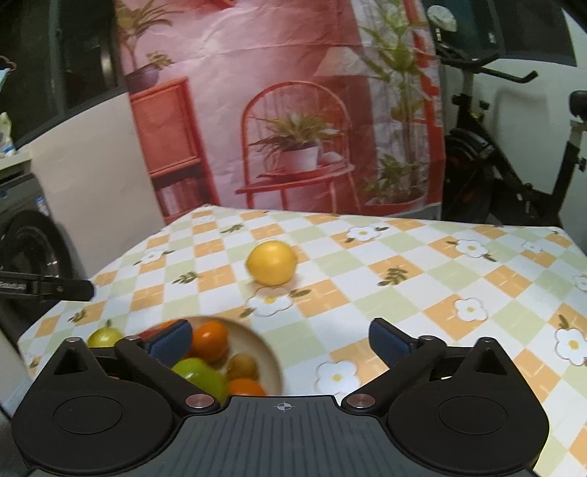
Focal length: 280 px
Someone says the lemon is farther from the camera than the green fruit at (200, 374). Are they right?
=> Yes
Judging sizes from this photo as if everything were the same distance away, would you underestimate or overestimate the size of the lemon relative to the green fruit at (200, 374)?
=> Underestimate
